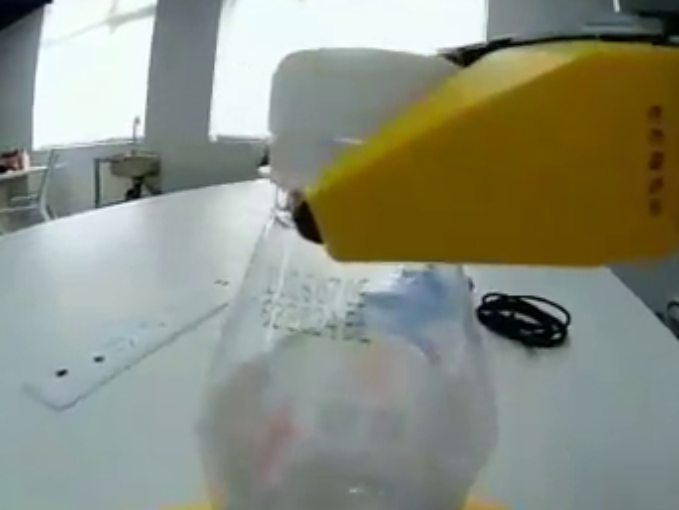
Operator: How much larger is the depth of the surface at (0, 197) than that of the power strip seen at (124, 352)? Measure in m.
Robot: It's 2.12 m farther away.
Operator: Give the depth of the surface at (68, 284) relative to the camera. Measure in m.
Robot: It's 0.42 m away.
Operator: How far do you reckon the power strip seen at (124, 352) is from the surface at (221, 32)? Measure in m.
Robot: ~2.91 m
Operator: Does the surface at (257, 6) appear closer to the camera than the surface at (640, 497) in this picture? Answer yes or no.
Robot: No.
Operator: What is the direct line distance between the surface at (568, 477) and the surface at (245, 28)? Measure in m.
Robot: ~3.05 m
